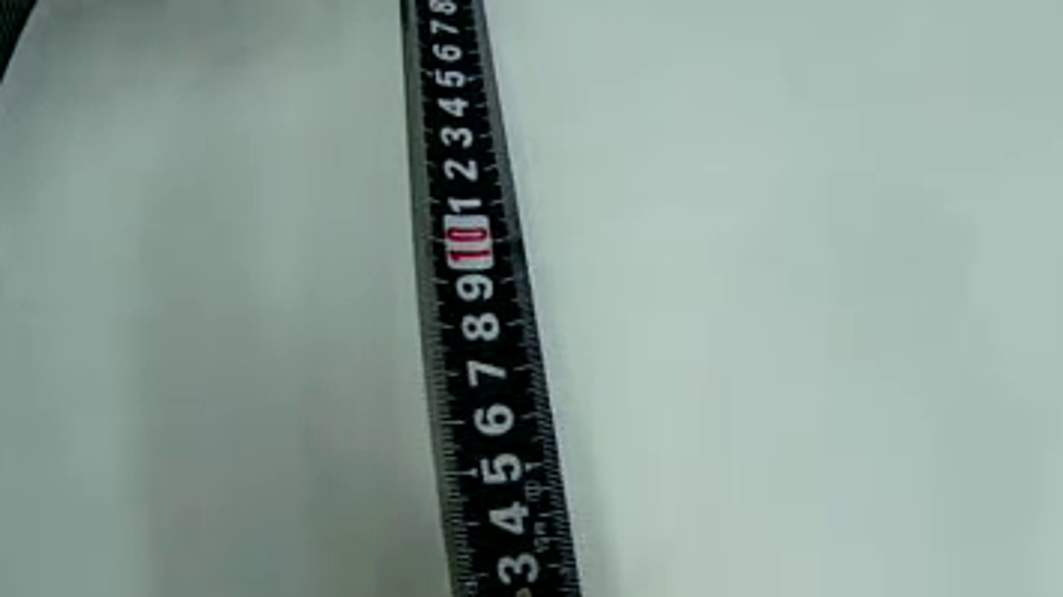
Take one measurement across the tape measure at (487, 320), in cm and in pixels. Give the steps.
Real size ≈ 2.2 cm
Endpoints: (426, 330), (532, 314)
Size in pixels = √((532 - 426)² + (330 - 314)²) = 107 px
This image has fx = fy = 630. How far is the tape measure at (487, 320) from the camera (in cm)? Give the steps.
Distance = focal length · real size / size in pixels = 630 · 2.2 / 107 = 13.0 cm
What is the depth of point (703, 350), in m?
0.138
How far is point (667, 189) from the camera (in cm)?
14.7
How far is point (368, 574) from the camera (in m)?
0.130
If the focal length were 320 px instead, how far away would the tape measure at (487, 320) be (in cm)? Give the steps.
Distance = focal length · real size / size in pixels = 320 · 2.2 / 107 = 6.6 cm
